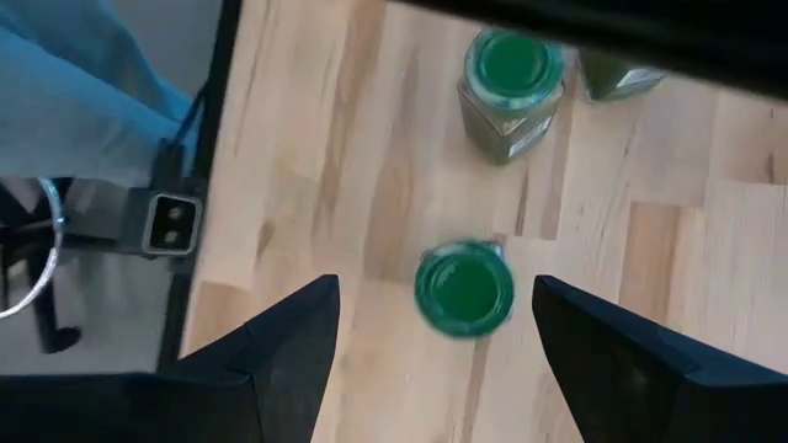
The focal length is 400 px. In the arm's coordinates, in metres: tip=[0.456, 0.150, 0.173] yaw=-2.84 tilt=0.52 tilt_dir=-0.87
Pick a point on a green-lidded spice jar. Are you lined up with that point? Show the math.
Green-lidded spice jar: pixel (463, 276)
Spot straight below the gripper: (457, 281)
Gap right in the image ≈ 0.003 m
Gap up in the image ≈ 0.003 m
Image right, in the arm's axes = (cos(yaw), sin(yaw)) = (cos(-2.84), sin(-2.84)) = (-0.955, -0.297)
Image up, in the arm's axes = (-sin(yaw), cos(yaw)) = (0.297, -0.955)
Move = gap right × image right + gap up × image up = 0.003 × (-0.955, -0.297) + 0.003 × (0.297, -0.955) = (-0.002, -0.004) m
New position = tip + move = (0.456, 0.150) + (-0.002, -0.004) = (0.454, 0.146) m
Distance to move = √((-0.002)² + (-0.004)²) = 0.004 m
Lined up (within 0.02 m)? 0.004 < 0.02, so yes
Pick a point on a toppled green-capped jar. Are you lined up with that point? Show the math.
Toppled green-capped jar: pixel (617, 79)
Spot straight below the gripper: (457, 281)
Gap right in the image ≈ 0.091 m
Gap up in the image ≈ 0.117 m
Image right, in the arm's axes = (cos(yaw), sin(yaw)) = (cos(-2.84), sin(-2.84)) = (-0.955, -0.297)
Image up, in the arm's axes = (-sin(yaw), cos(yaw)) = (0.297, -0.955)
Move = gap right × image right + gap up × image up = 0.091 × (-0.955, -0.297) + 0.117 × (0.297, -0.955) = (-0.052, -0.139) m
New position = tip + move = (0.456, 0.150) + (-0.052, -0.139) = (0.404, 0.011) m
Distance to move = √((-0.052)² + (-0.139)²) = 0.148 m
Lined up (within 0.02 m)? 0.148 ≥ 0.02, so no
